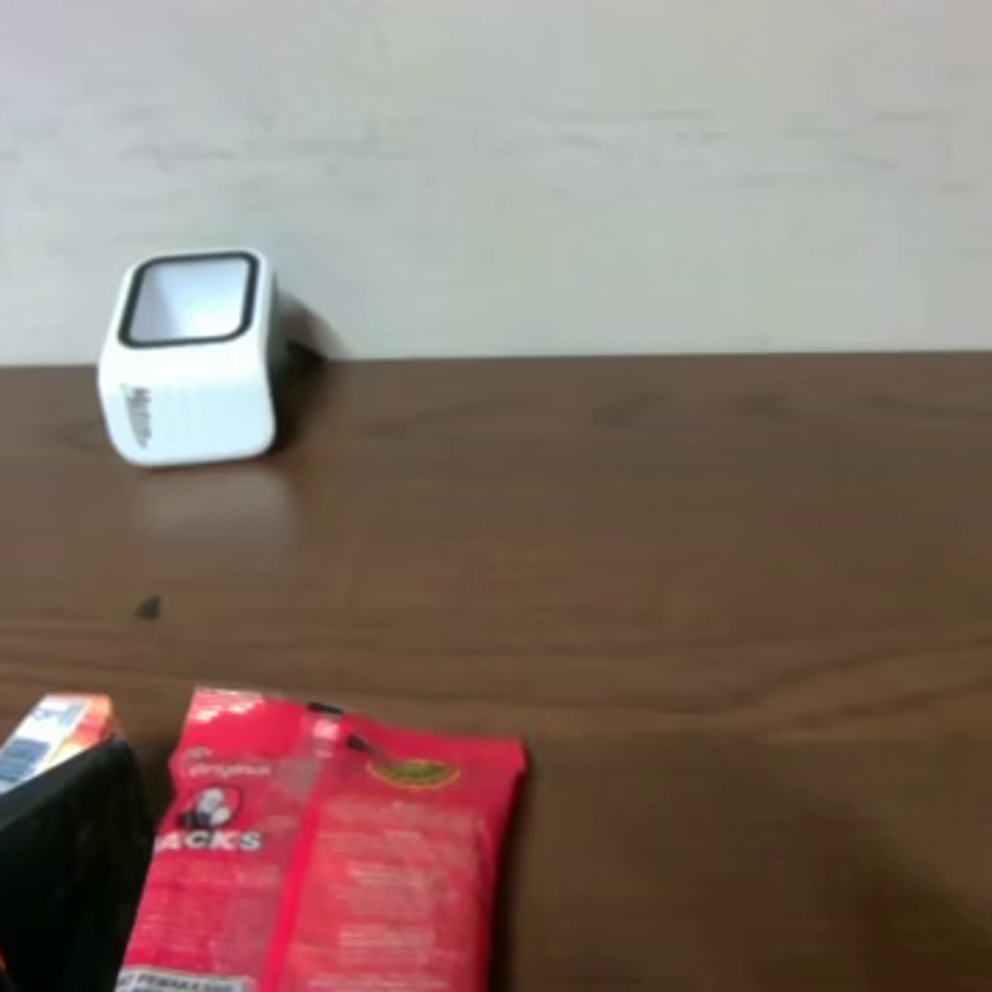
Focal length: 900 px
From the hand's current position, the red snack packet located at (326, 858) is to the left.
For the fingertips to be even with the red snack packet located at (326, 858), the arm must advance 10.3 centimetres.
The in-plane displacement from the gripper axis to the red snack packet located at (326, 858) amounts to 6.9 centimetres left and 11.6 centimetres down.
